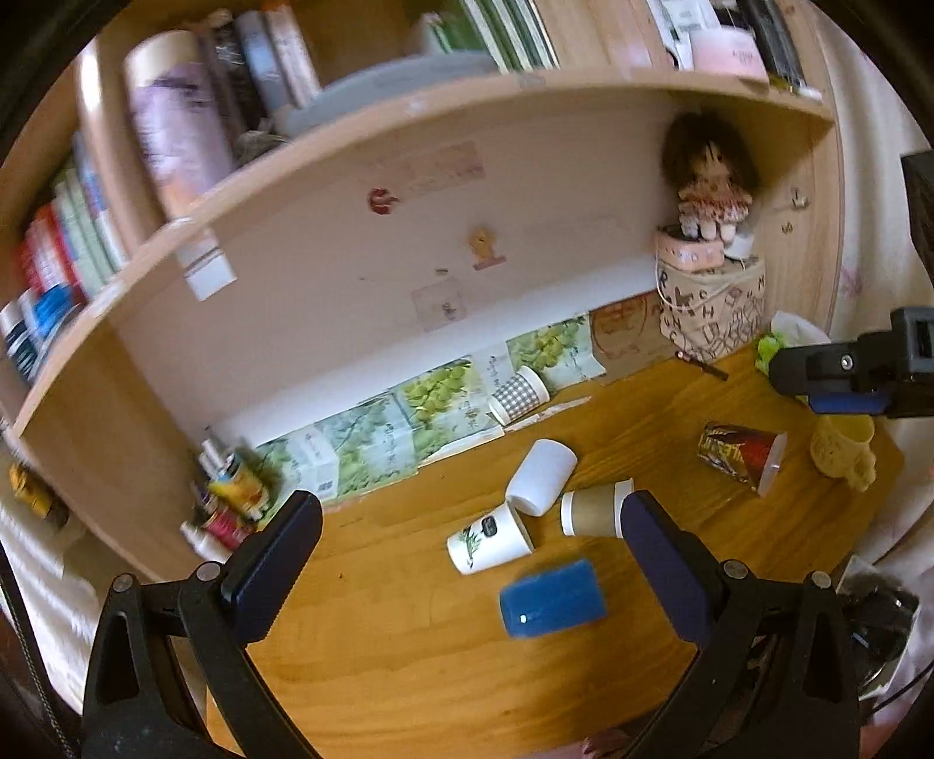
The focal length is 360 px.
Is the list [the checked cup at (x=518, y=394), the red printed cup at (x=742, y=457)] already sorted by image x from largest to smallest, with x growing rightward?
No
Which of the blue plastic cup at (x=552, y=599) or the red printed cup at (x=742, y=457) sits with a smaller gap to the image's upper border?
The red printed cup
A scanner reads this picture one horizontal line at a time, beginning with the bottom line. Which of the blue plastic cup at (x=552, y=599) or the plain white cup at (x=542, y=476) does it reach first?
The blue plastic cup
The arm sets a ruler down so it separates the red printed cup at (x=742, y=457) from the brown paper cup at (x=596, y=511). Which side of the ruler is the brown paper cup at (x=596, y=511) on in the image, right or left?
Left
